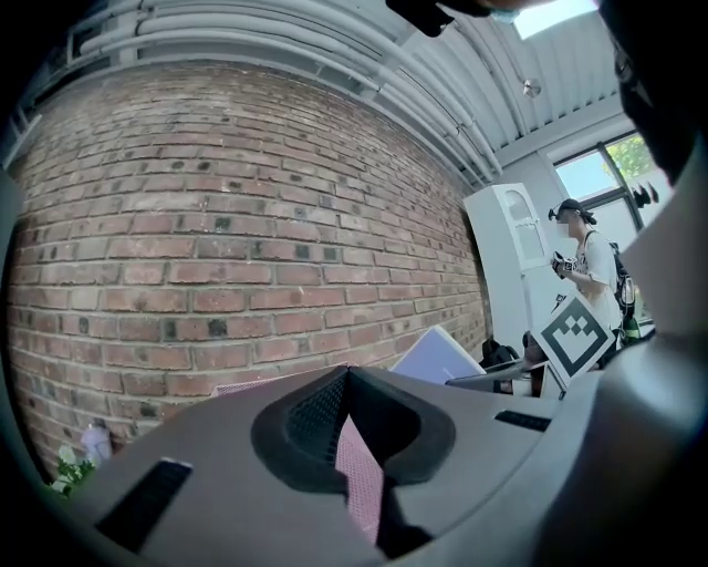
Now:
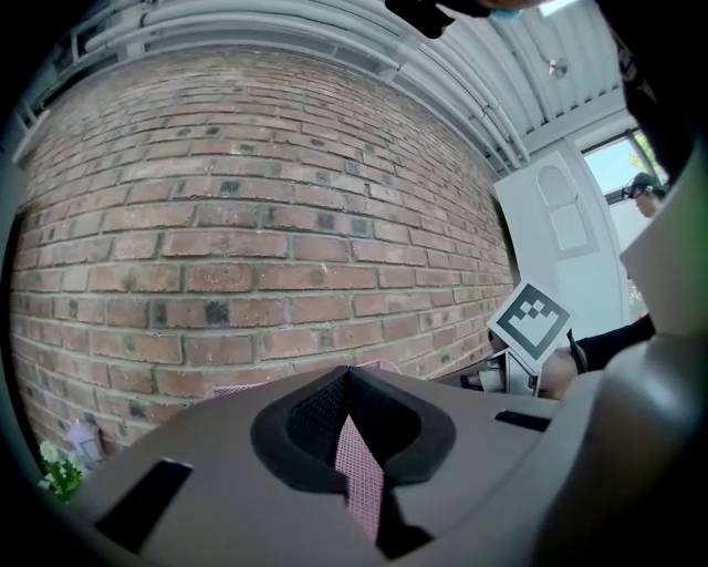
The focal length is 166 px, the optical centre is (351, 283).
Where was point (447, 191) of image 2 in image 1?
[414, 212]
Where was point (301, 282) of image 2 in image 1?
[283, 302]
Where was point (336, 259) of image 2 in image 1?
[311, 283]
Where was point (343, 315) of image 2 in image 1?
[317, 326]
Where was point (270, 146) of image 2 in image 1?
[255, 184]
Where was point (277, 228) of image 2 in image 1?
[263, 259]
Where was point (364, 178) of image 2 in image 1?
[335, 210]
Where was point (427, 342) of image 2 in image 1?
[390, 347]
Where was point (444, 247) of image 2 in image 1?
[406, 265]
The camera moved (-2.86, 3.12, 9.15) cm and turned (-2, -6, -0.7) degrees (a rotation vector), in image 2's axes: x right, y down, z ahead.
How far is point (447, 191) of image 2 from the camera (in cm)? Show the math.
Match in image 1: (414, 212)
Lens distortion: too large to triangulate
Depth by eye ≈ 60.2 cm
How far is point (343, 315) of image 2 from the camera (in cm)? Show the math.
Match in image 1: (317, 326)
Lens distortion: small
Without the rotation = (317, 326) rotated by (2, 6, 0.7) degrees = (335, 319)
Disparity in x = 335 - 343 = -8 px, too small to triangulate
Depth by eye ≈ 31.9 cm
